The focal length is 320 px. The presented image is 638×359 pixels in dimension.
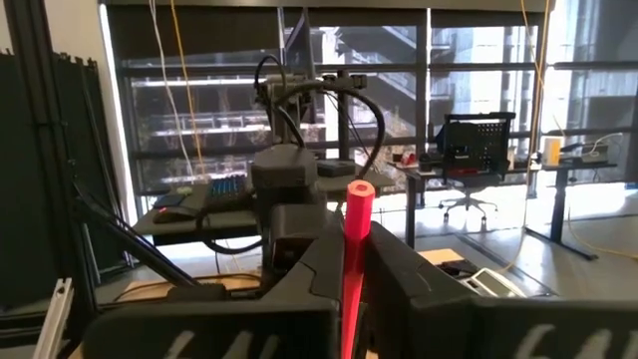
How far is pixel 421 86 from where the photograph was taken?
357.9cm

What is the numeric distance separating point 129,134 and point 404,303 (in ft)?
12.327

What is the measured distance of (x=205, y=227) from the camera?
900 mm

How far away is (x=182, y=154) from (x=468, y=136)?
8.786 ft

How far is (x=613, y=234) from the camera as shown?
3045mm

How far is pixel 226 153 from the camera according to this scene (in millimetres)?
3351

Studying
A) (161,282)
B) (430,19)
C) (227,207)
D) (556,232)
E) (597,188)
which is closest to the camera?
(161,282)

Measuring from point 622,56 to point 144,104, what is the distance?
5389mm

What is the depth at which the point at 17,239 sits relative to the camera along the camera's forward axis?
7.388ft

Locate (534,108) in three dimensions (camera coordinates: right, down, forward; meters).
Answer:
(2.436, -0.839, 3.718)

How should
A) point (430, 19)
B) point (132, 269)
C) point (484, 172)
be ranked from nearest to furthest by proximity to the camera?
1. point (484, 172)
2. point (132, 269)
3. point (430, 19)

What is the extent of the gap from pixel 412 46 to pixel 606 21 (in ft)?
7.677

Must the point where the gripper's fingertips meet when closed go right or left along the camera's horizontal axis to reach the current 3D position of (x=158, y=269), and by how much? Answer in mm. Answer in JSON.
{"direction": "left", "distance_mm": 289}

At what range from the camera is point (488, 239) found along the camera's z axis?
3.063 m

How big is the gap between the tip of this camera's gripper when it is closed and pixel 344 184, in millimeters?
901

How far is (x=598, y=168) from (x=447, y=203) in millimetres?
1430

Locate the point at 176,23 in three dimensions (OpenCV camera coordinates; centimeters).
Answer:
(-141.7, -150.8, 307.9)

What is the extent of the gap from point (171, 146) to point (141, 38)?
3.447 feet

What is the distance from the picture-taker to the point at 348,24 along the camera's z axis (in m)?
3.373

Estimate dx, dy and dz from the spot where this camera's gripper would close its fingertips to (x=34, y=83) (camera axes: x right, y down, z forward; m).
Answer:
(-0.428, -0.158, 0.351)

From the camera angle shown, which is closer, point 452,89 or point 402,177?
point 402,177

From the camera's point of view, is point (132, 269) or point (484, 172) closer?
point (484, 172)

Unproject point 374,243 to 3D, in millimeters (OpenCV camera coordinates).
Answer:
(14, 18, 90)

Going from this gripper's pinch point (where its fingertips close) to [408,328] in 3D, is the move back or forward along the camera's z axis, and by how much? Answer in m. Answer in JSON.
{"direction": "back", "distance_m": 0.042}

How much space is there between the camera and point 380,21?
134.16 inches

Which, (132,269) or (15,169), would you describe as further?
(132,269)

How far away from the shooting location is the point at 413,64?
352.7cm
